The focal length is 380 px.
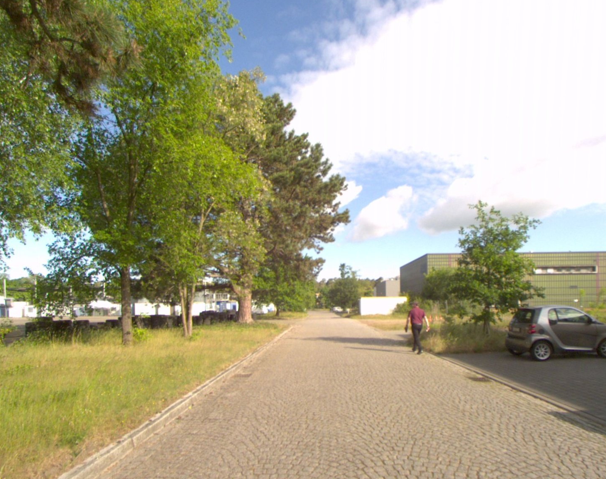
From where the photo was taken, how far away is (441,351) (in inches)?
496

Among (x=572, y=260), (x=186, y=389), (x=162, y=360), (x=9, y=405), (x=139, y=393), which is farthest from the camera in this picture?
(x=572, y=260)

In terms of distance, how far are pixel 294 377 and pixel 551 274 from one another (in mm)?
69713

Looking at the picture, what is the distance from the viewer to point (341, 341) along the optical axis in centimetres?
1741

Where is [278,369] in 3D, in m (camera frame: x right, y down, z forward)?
(-0.66, 3.60, 10.18)

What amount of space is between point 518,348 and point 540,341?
704mm

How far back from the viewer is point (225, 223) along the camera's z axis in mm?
14568

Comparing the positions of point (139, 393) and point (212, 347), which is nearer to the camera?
point (139, 393)

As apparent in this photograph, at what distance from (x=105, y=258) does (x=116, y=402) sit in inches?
369

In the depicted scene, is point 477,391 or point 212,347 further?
point 212,347

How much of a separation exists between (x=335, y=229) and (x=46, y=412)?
89.7 feet

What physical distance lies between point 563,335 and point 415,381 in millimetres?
5047

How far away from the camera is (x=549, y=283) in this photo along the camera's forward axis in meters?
63.5

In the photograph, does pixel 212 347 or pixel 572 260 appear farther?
pixel 572 260

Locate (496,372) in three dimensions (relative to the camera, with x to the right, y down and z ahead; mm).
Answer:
(5001, 3393, 9197)

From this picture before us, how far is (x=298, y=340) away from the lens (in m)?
18.7

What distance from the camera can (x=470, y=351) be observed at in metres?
12.4

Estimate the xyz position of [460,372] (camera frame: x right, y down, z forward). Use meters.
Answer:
(4.22, 3.51, 9.58)

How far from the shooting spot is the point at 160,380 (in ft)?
24.6

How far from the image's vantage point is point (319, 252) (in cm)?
2775

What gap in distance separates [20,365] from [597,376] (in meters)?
13.8

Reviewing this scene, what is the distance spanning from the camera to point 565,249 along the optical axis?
64233 millimetres

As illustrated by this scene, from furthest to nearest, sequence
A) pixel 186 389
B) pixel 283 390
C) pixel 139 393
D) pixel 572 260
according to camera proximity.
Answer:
pixel 572 260 → pixel 283 390 → pixel 186 389 → pixel 139 393
